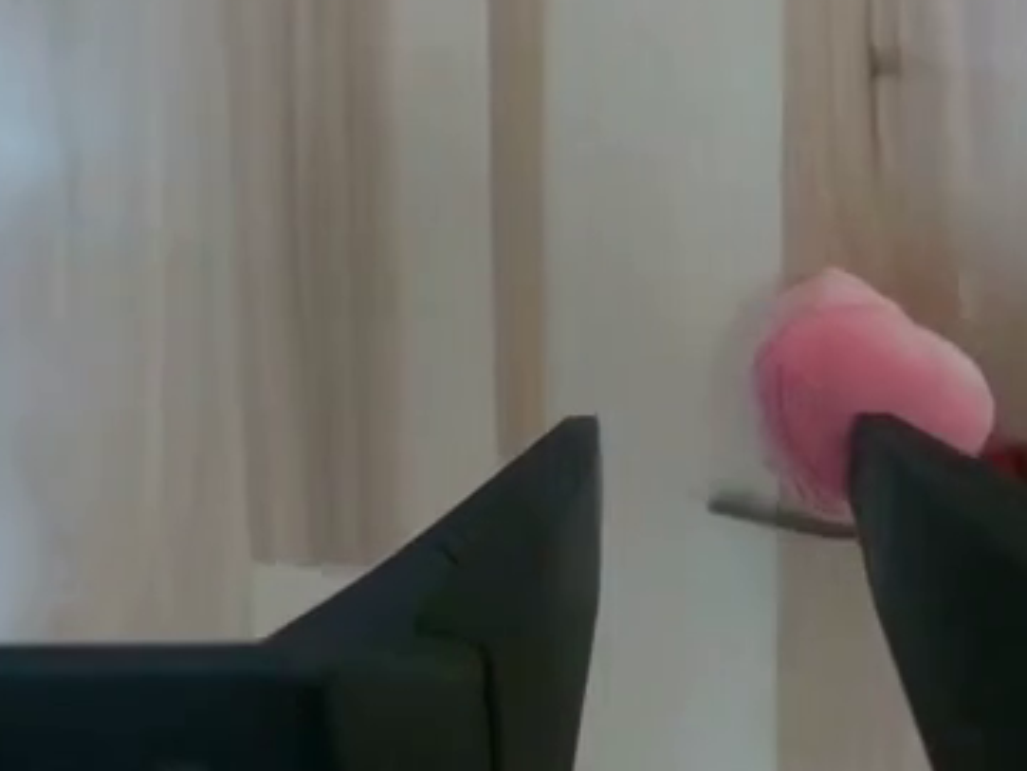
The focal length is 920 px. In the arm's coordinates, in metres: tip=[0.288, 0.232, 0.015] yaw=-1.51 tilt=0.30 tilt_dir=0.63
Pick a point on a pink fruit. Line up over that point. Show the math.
Pink fruit: pixel (863, 391)
Spot straight below the gripper: (744, 403)
Gap right in the image ≈ 0.015 m
Gap up in the image ≈ 0.005 m
Image right, in the arm's axes = (cos(yaw), sin(yaw)) = (cos(-1.51), sin(-1.51)) = (0.061, -0.998)
Image up, in the arm's axes = (-sin(yaw), cos(yaw)) = (0.998, 0.061)
Move = gap right × image right + gap up × image up = 0.015 × (0.061, -0.998) + 0.005 × (0.998, 0.061) = (0.006, -0.015) m
New position = tip + move = (0.288, 0.232) + (0.006, -0.015) = (0.294, 0.217) m
Distance to move = √(0.006² + (-0.015)²) = 0.016 m
Lined up already (within 0.02 m)? 0.016 < 0.02, so yes
